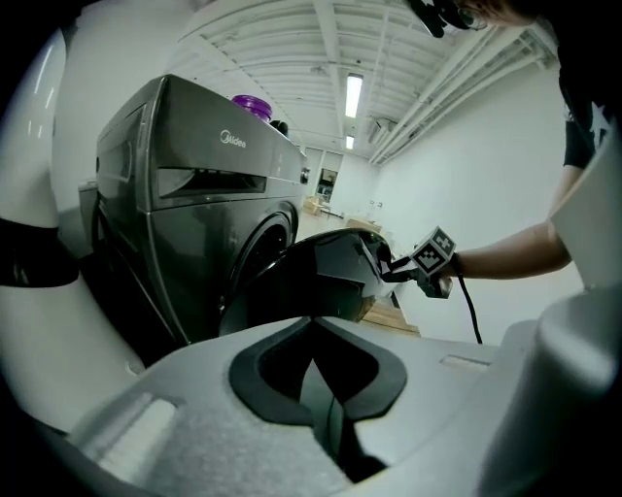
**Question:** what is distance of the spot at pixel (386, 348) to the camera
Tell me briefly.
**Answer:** Its depth is about 0.06 meters.

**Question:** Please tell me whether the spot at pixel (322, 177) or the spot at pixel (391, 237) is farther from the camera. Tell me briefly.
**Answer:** The spot at pixel (322, 177) is more distant.

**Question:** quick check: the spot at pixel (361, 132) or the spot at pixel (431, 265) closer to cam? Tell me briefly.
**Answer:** The spot at pixel (431, 265) is nearer.

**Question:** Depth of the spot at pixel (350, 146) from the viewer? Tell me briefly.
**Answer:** Maybe 3.86 meters.

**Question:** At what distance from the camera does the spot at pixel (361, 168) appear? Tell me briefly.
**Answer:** About 4.62 meters.

